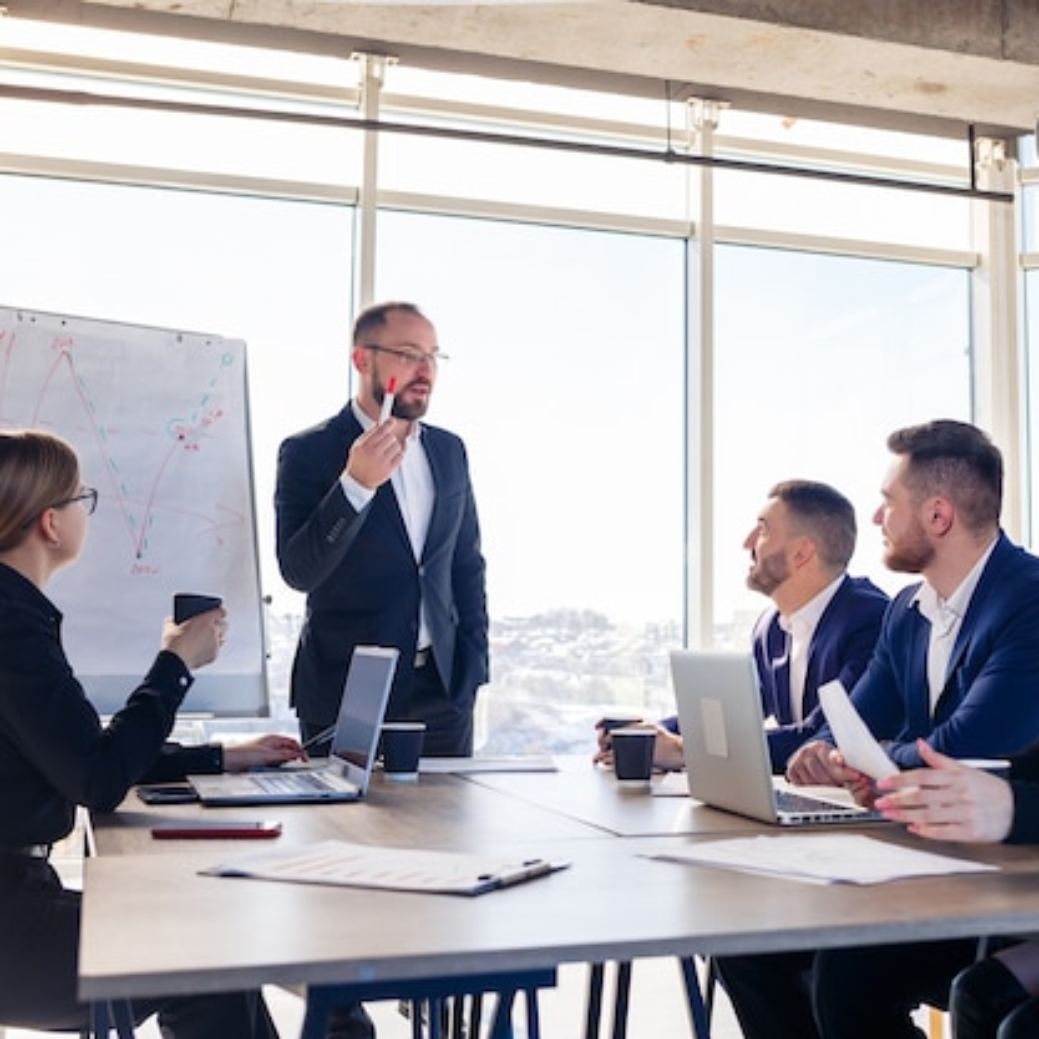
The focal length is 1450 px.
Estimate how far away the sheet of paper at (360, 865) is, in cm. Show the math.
Opposite edges: (200, 874), (566, 863)
True span ≈ 39.1 cm
Span in pixels = √((566 − 200)² + (874 − 863)²) = 366 px
Depth = focal length × true span / span in pixels = 1450 × 39.1 / 366 = 154.9 cm
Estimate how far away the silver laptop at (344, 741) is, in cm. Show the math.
Opposite edges: (205, 806), (398, 652)
True span ≈ 41.3 cm
Span in pixels = √((398 − 205)² + (806 − 652)²) = 247 px
Depth = focal length × true span / span in pixels = 1450 × 41.3 / 247 = 242.4 cm
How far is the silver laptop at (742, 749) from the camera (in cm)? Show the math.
Opposite edges: (675, 650), (815, 824)
True span ≈ 33.1 cm
Span in pixels = √((815 − 675)² + (824 − 650)²) = 223 px
Depth = focal length × true span / span in pixels = 1450 × 33.1 / 223 = 215.2 cm
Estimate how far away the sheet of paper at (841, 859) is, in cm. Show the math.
Opposite edges: (660, 848), (996, 868)
True span ≈ 38.2 cm
Span in pixels = √((996 − 660)² + (868 − 848)²) = 337 px
Depth = focal length × true span / span in pixels = 1450 × 38.2 / 337 = 164.4 cm
